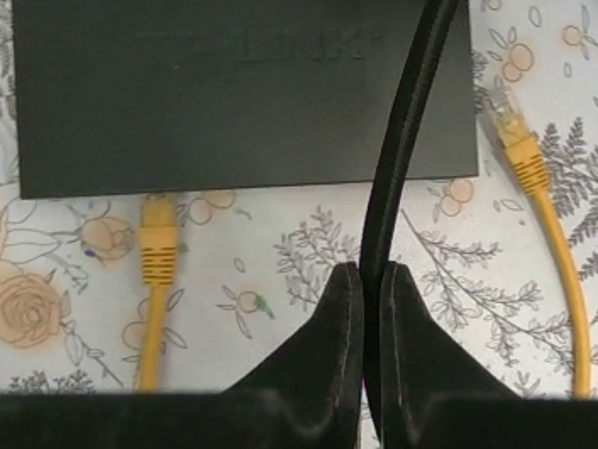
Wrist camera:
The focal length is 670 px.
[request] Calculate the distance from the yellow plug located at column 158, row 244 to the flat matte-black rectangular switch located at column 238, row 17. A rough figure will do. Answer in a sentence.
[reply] The vector from the yellow plug located at column 158, row 244 to the flat matte-black rectangular switch located at column 238, row 17 has a length of 8 cm.
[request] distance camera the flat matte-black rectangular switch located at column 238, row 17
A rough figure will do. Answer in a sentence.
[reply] The camera is separated from the flat matte-black rectangular switch located at column 238, row 17 by 23 cm.
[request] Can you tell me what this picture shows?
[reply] Seen from above, a dark gripper with a black cable running past it hovers over a floral-patterned surface holding a flat dark box and two yellow cables.
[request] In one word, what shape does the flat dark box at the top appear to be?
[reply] Rectangular
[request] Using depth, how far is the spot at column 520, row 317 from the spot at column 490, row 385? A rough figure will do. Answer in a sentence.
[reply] The actual distance between the spot at column 520, row 317 and the spot at column 490, row 385 is close to 19 cm.
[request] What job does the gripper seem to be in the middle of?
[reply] It seems to be plugging cables into or unplugging them from a network device.
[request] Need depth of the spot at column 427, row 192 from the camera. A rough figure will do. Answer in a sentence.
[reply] The spot at column 427, row 192 sits 26 cm from the camera.
